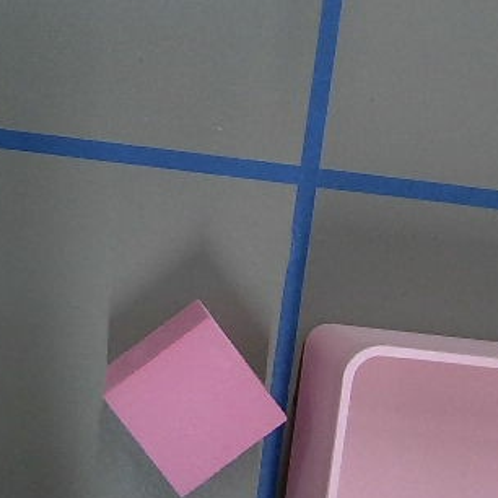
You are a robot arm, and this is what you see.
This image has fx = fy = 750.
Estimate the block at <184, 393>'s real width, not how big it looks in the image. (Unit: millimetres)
~60 millimetres
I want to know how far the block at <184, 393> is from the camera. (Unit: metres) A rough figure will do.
~0.34 metres
